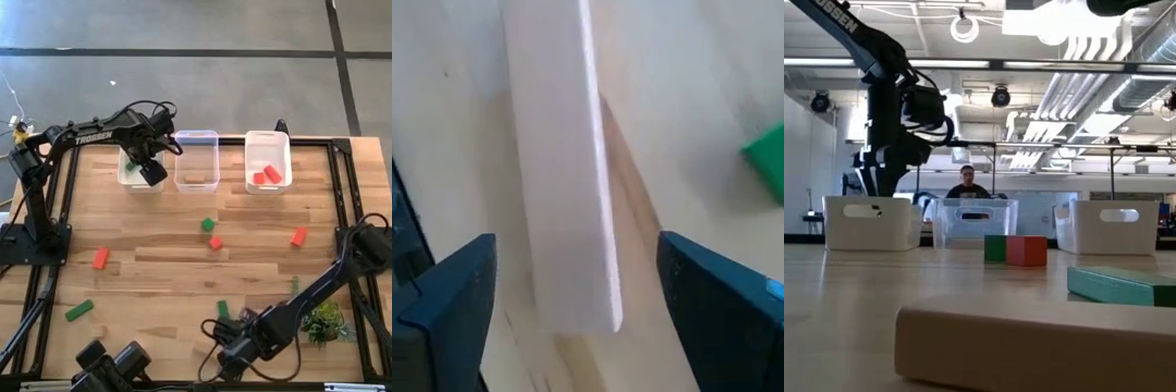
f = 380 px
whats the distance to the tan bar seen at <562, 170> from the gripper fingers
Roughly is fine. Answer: Approx. 33 mm
